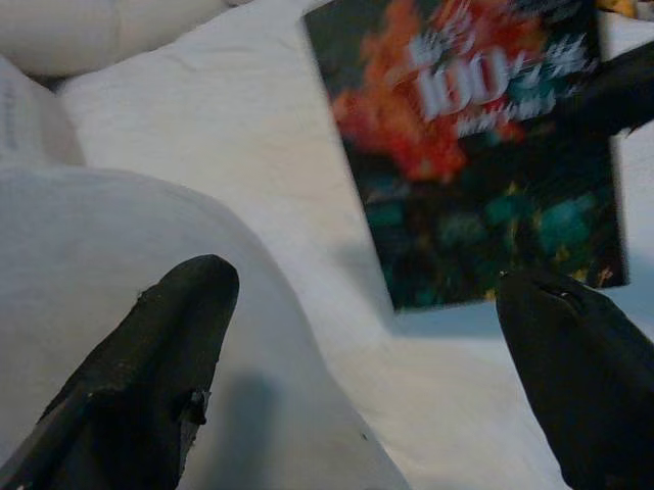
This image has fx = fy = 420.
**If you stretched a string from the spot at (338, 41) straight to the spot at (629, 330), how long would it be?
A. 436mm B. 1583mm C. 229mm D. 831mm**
C

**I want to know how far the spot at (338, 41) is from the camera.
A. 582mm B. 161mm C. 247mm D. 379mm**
C

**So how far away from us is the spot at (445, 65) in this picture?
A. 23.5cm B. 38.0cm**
A

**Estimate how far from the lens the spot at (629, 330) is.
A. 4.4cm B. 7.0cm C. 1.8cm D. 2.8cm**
B

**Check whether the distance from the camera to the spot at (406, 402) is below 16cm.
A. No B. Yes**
A

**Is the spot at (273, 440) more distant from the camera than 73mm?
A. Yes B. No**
A

